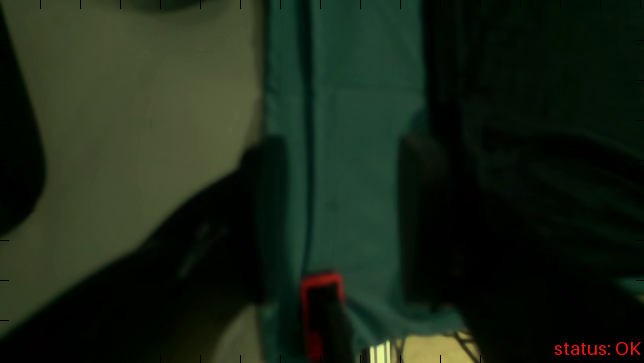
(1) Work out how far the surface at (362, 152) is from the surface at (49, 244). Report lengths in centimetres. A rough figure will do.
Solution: 19 centimetres
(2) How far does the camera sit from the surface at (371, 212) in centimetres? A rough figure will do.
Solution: 28 centimetres
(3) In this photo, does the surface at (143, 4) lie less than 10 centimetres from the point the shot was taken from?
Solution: Nope
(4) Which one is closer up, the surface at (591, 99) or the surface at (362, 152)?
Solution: The surface at (362, 152)
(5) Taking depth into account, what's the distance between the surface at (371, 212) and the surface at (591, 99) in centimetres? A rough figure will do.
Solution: 24 centimetres
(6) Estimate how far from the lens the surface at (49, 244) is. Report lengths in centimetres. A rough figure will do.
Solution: 22 centimetres
